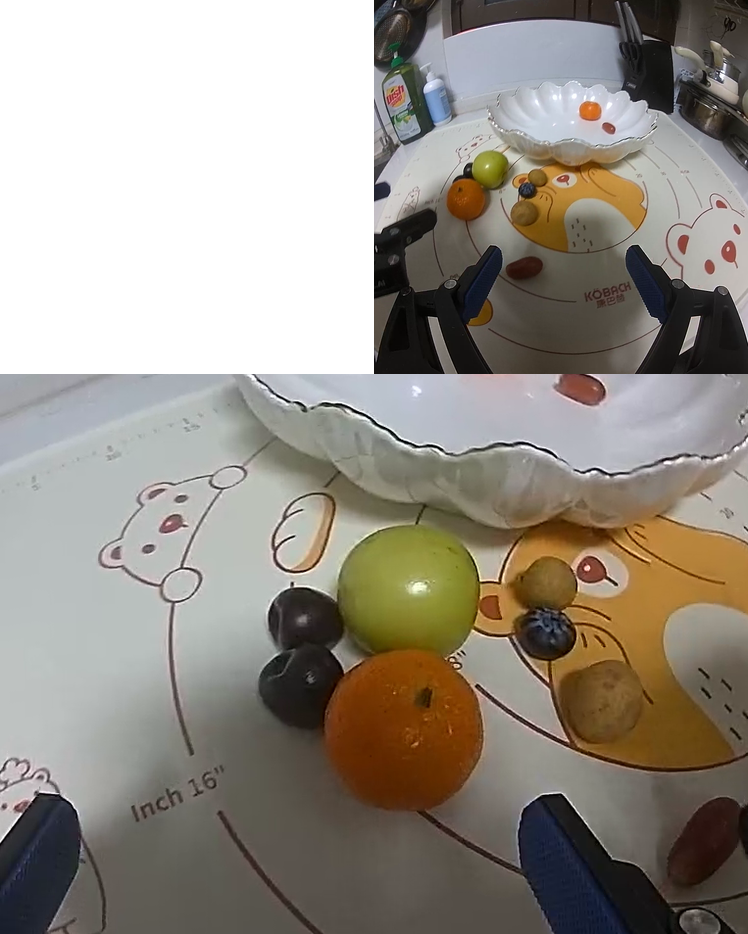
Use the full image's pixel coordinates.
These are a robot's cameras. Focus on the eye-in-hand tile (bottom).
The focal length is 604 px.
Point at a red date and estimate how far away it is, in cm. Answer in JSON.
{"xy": [582, 388], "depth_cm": 31.3}
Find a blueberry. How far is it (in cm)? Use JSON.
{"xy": [547, 632], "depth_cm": 20.5}
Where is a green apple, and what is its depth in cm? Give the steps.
Location: (409, 586)
Opposite edges: (337, 586), (479, 592)
Apparent size = sqrt((479 - 337)^2 + (592 - 586)^2) = 142 px
True size ≈ 4.7 cm
Depth = focal length * true size / apparent size = 604 * 4.7 / 142 = 20.0 cm
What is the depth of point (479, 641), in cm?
22.1
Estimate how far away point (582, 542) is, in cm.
25.2
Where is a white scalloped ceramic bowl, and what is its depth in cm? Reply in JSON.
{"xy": [356, 441], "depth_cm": 20.8}
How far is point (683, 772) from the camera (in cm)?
17.6
